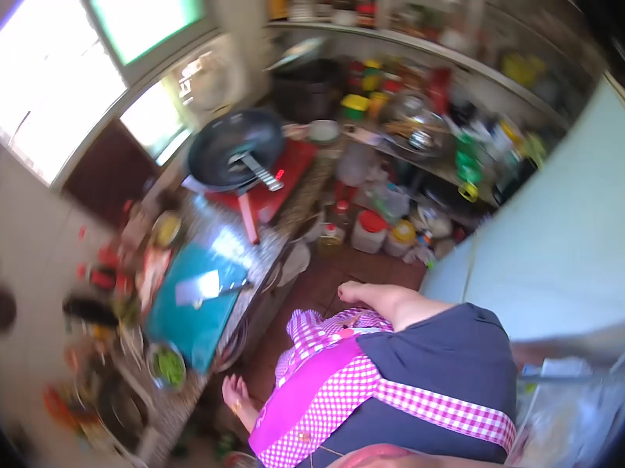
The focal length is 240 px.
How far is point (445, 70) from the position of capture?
2.513 feet

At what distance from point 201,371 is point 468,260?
1042mm

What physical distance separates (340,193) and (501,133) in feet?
3.091

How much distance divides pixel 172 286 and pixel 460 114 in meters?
1.471

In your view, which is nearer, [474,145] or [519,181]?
[519,181]

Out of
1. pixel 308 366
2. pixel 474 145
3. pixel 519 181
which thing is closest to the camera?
pixel 308 366

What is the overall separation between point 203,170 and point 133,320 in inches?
24.96

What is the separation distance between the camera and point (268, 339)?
4.204ft

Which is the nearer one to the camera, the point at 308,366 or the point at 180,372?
the point at 308,366

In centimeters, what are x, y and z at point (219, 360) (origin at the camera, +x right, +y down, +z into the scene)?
(-30.0, 41.3, 65.8)

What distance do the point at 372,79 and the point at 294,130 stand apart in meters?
0.457

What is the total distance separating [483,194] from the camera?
73.9cm

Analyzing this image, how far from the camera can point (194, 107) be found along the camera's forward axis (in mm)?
823

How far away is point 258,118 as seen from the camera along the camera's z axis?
747mm

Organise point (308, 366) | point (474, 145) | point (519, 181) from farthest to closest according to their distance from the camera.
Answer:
point (474, 145)
point (519, 181)
point (308, 366)

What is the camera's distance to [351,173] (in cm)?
126.2

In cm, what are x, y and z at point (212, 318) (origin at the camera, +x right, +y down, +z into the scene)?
(-31.8, 26.9, 68.3)

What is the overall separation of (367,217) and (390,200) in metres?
0.161

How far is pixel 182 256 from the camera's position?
77.9cm

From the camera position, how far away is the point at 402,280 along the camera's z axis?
1395mm

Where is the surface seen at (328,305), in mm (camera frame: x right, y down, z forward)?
(101, 456, 1474)

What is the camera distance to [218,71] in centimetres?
79.1
